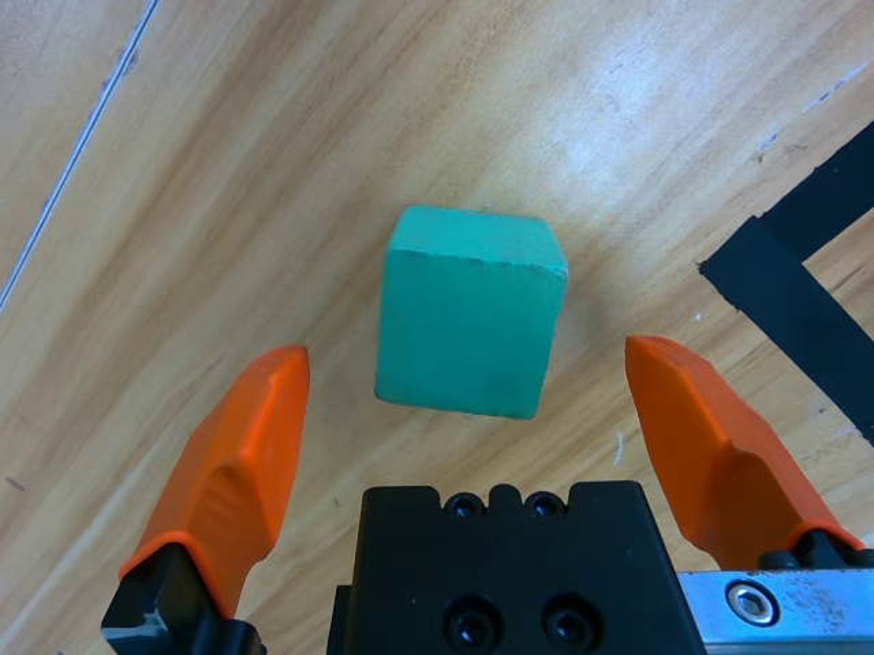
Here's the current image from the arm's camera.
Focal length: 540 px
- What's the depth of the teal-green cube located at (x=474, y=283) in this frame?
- The teal-green cube located at (x=474, y=283) sits about 0.118 m away.
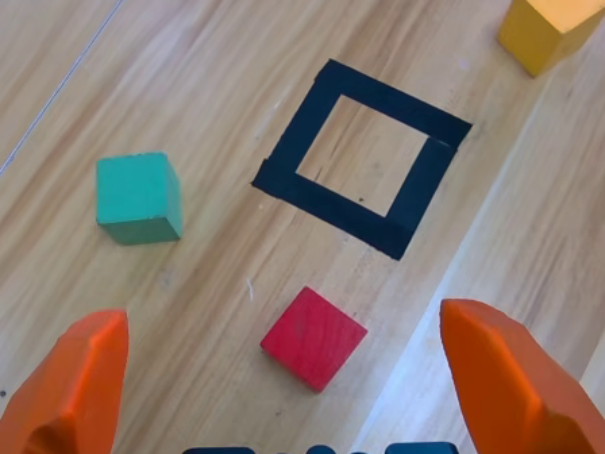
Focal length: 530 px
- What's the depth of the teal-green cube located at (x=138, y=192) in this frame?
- The teal-green cube located at (x=138, y=192) sits about 0.299 m away.
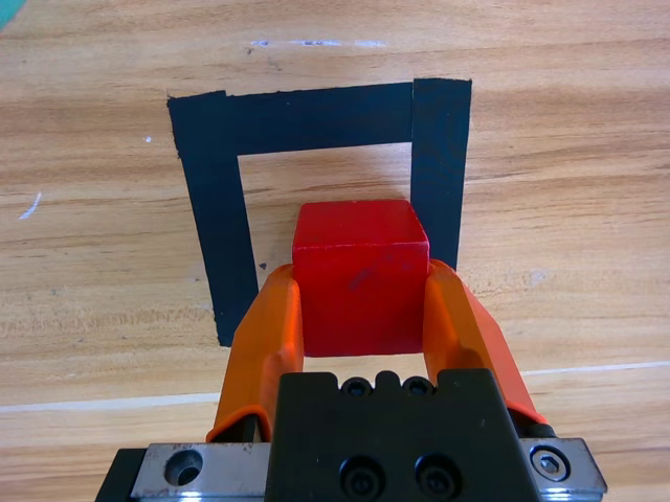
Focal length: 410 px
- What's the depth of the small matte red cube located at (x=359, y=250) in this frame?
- The small matte red cube located at (x=359, y=250) sits about 0.120 m away.
